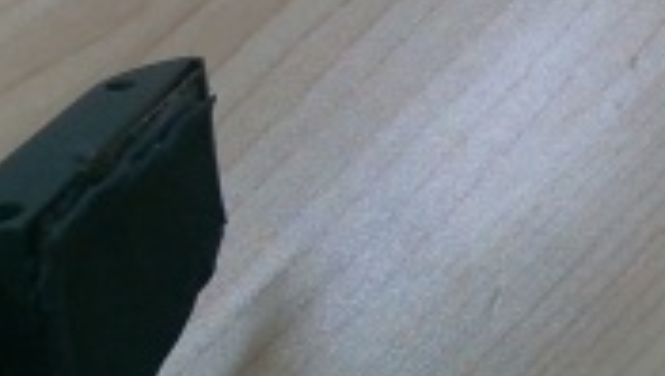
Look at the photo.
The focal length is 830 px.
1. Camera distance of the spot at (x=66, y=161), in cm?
The camera is 8.1 cm from the spot at (x=66, y=161).
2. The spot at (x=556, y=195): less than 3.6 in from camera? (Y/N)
N.
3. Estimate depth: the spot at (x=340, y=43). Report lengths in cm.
14.7 cm from the camera.
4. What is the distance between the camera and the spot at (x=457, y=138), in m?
Roughly 0.137 m.
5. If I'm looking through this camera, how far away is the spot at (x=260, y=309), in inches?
I'd say 5.1 in.
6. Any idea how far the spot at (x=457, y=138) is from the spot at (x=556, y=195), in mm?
roughly 19 mm
